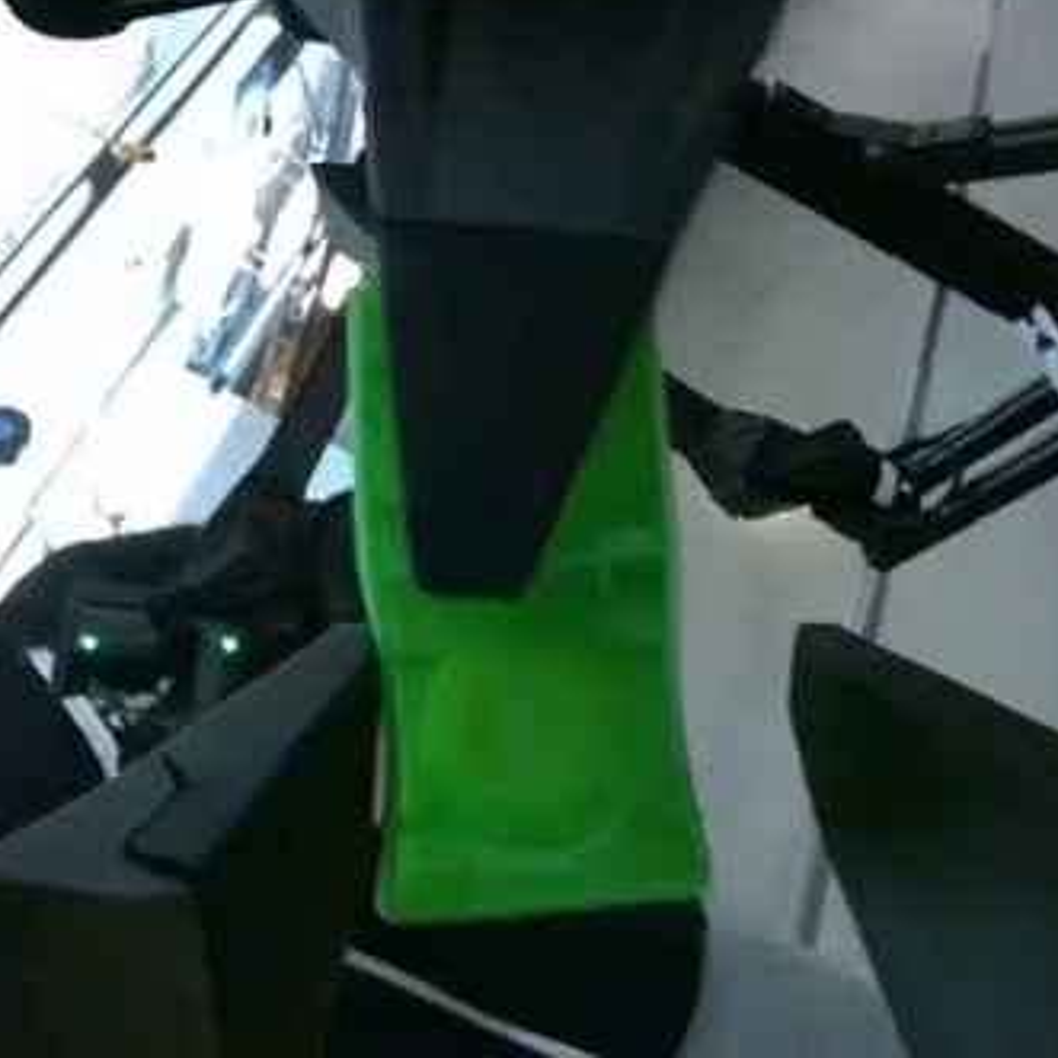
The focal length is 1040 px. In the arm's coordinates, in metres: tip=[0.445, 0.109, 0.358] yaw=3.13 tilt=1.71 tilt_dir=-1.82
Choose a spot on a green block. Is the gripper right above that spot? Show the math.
Green block: pixel (541, 819)
Spot straight below the gripper: (587, 665)
Gap right in the image ~ -0.013 m
Gap up in the image ~ -0.012 m
Image right, in the arm's axes = (cos(yaw), sin(yaw)) = (cos(3.13), sin(3.13)) = (-1.000, 0.012)
Image up, in the arm's axes = (-sin(yaw), cos(yaw)) = (-0.012, -1.000)
Move = gap right * image right + gap up * image up = -0.013 * (-1.000, 0.012) + (-0.012) * (-0.012, -1.000) = (0.013, 0.012) m
Goal = tip + move = (0.445, 0.109) + (0.013, 0.012) = (0.458, 0.121) m
Distance to move = sqrt(0.013**2 + 0.012**2) = 0.018 m
Lined up (within 0.02 m)? 0.018 < 0.02, so yes
